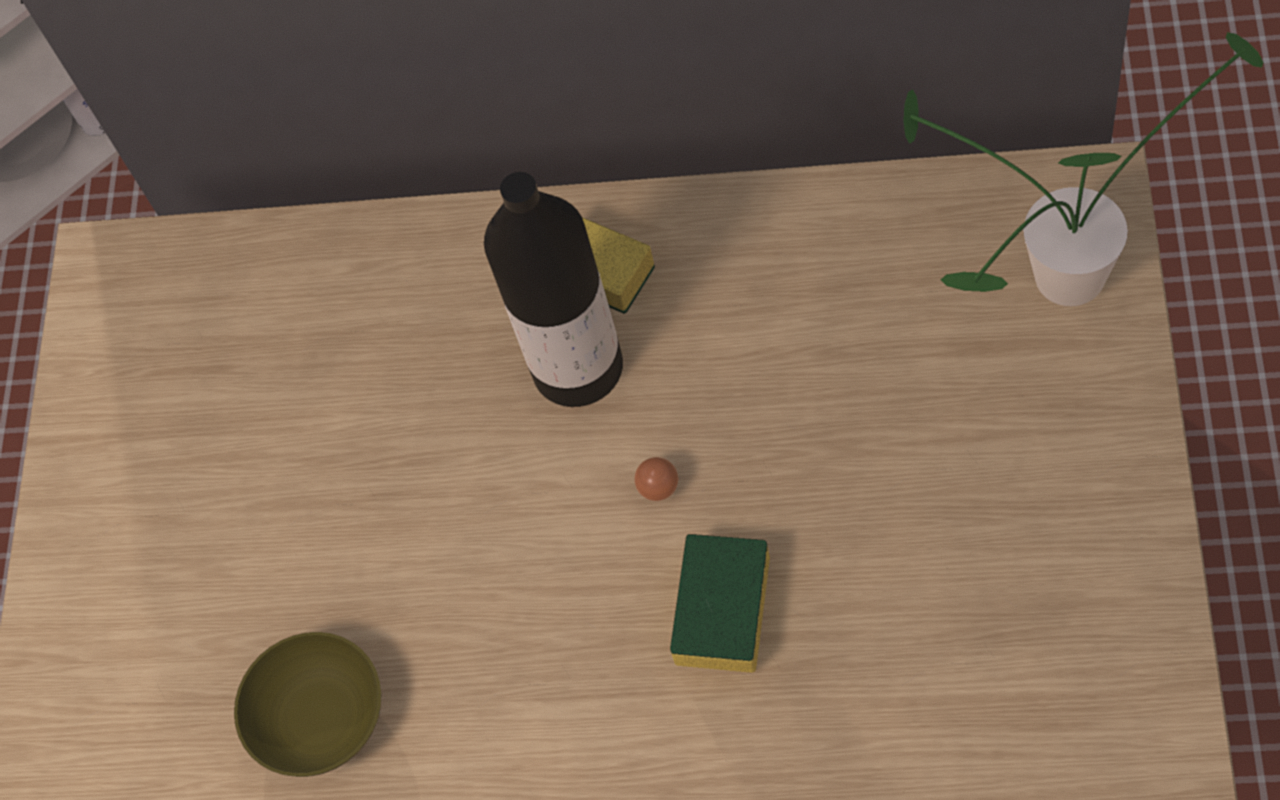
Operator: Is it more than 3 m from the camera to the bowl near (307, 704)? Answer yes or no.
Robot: No
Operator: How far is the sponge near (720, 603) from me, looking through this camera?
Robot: 1.76 m
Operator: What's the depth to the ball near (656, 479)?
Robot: 1.82 m
